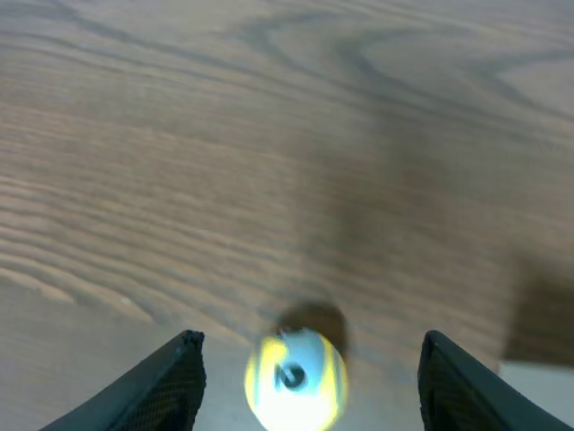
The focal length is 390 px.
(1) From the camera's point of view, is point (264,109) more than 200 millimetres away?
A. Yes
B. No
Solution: A
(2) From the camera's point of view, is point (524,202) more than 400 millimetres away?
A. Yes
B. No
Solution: B
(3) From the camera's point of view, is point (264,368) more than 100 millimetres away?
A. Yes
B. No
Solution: A
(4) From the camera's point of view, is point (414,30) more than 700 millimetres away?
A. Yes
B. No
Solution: B
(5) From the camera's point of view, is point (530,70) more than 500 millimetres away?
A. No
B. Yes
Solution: A
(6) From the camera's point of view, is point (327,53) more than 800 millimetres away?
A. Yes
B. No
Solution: B
